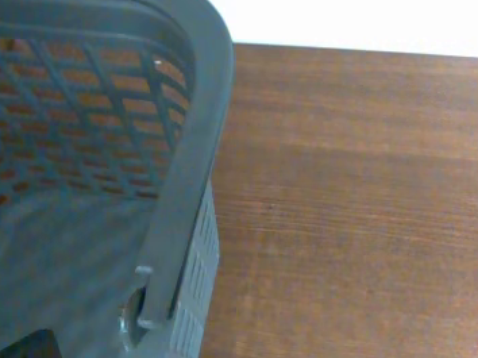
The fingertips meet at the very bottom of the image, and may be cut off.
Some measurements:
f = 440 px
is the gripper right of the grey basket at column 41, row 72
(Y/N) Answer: Y.
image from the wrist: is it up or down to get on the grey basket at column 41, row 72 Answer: Up.
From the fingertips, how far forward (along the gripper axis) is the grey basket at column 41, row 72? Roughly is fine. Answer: Approximately 24 cm.
